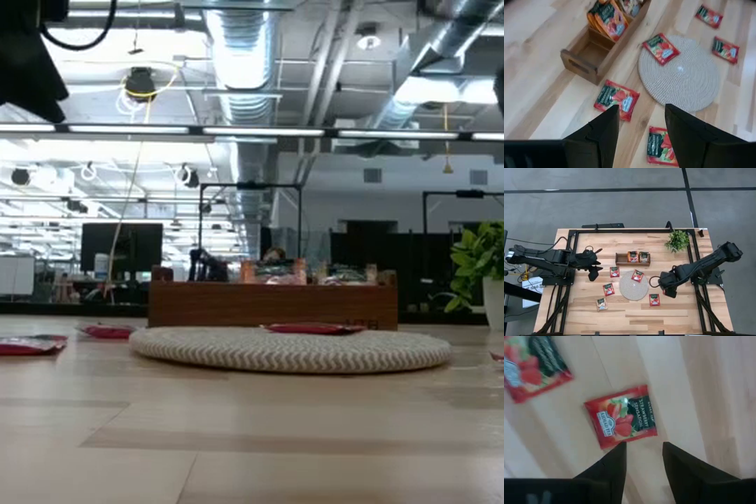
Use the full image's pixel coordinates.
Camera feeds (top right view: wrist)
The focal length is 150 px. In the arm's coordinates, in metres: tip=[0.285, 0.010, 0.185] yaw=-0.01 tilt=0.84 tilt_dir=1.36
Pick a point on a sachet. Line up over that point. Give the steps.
Sachet: pixel (617, 99)
Where the gripper would land: (612, 141)
Offset right in the picture ≈ 0.005 m
Offset up in the picture ≈ 0.078 m
Picture right, in the arm's axes = (cos(yaw), sin(yaw)) = (cos(-0.01), sin(-0.01)) = (1.000, -0.010)
Picture up, in the arm's axes = (-sin(yaw), cos(yaw)) = (0.010, 1.000)
Move = offset right · picture right + offset up · picture up = 0.005 · (1.000, -0.010) + 0.078 · (0.010, 1.000) = (0.006, 0.078) m
Goal = tip + move = (0.285, 0.010) + (0.006, 0.078) = (0.291, 0.088) m
Distance to move = √(0.006² + 0.078²) = 0.078 m
Lined up before moving (within 0.02 m)? 0.078 ≥ 0.02, so no
